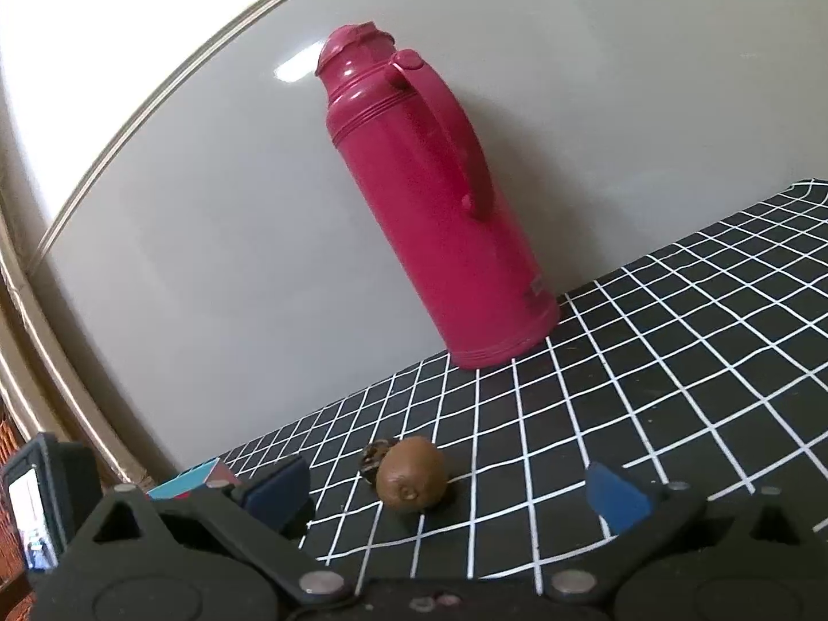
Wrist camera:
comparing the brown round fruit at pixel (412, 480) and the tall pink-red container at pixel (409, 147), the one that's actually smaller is the brown round fruit.
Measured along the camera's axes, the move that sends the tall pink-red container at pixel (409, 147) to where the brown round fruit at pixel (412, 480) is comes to 1.3 cm to the right, 27.0 cm down and 8.9 cm back.
